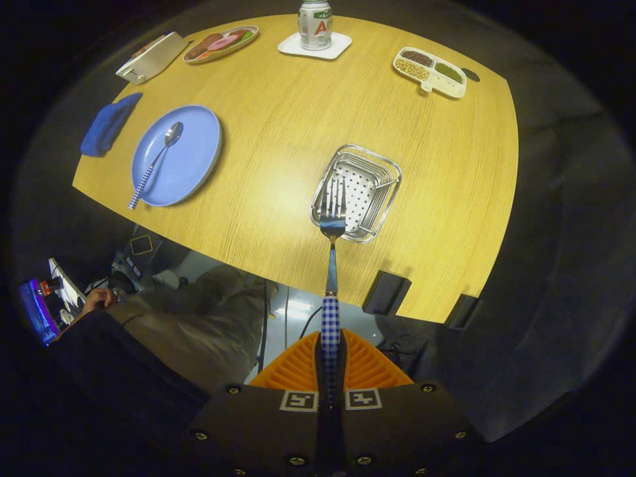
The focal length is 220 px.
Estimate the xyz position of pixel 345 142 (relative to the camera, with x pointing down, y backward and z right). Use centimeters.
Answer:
(-16.8, -30.1, 4.0)

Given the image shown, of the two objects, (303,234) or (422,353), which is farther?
(422,353)

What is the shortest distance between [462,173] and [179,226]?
49.3 cm

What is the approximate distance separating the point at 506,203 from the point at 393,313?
0.331 m

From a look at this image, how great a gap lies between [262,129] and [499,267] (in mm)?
519

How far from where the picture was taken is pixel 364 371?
3.30 inches

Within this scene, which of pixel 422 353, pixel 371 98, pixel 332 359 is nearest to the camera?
pixel 332 359

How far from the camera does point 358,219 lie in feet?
1.001

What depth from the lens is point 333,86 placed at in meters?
0.289

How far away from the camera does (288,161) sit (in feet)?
1.004

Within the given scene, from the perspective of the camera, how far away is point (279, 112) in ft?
0.975

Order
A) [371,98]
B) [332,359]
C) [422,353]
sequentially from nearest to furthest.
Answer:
[332,359] < [371,98] < [422,353]

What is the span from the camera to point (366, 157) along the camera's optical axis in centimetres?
30.3

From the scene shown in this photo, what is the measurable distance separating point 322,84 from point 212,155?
23.3cm

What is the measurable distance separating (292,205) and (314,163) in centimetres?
7.8

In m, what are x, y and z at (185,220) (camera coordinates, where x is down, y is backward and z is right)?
(-0.036, -0.317, -0.224)

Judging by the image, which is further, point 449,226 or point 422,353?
point 422,353

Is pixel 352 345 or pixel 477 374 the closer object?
pixel 352 345

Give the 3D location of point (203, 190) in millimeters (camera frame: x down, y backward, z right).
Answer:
(-91, -312, -188)

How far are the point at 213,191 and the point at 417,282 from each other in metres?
0.370

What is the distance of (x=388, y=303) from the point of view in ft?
1.026

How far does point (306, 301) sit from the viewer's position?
1.143m

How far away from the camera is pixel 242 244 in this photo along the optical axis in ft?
1.045
